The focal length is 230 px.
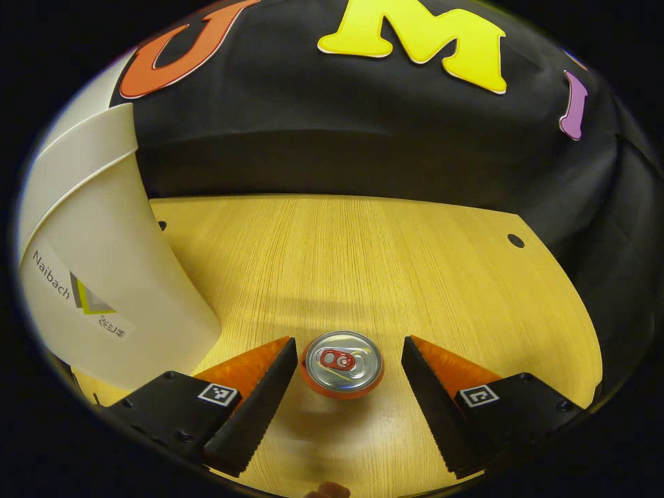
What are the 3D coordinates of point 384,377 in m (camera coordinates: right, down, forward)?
(0.056, 0.167, 0.207)

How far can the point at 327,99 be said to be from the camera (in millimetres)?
270

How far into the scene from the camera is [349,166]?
0.393m

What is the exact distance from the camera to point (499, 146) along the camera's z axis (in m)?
0.315

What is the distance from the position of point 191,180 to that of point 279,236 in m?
0.259

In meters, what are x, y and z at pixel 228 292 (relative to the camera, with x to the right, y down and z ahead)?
(-0.150, 0.070, 0.288)

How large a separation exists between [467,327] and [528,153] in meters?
0.469

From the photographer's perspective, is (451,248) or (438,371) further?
(451,248)

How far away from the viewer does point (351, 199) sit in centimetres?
48.2

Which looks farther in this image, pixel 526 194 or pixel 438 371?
pixel 526 194

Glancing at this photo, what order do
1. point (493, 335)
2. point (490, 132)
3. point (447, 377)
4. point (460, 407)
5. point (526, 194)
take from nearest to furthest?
point (460, 407) → point (447, 377) → point (493, 335) → point (490, 132) → point (526, 194)

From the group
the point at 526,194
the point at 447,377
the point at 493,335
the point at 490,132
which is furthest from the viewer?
the point at 526,194

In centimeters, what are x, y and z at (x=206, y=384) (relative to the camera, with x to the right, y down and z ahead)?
(-6.0, 6.8, 7.0)

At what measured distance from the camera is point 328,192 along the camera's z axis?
1.505ft

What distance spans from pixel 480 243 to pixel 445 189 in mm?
164

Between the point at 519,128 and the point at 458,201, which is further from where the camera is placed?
the point at 458,201

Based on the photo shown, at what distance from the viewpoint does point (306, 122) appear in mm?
303

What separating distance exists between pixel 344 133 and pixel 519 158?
406 mm

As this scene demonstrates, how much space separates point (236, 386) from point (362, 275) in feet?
0.870

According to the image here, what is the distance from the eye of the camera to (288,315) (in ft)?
0.884

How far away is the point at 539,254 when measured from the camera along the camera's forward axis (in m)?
0.387

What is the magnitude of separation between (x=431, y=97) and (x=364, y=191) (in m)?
0.263

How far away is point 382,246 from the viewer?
0.377 meters
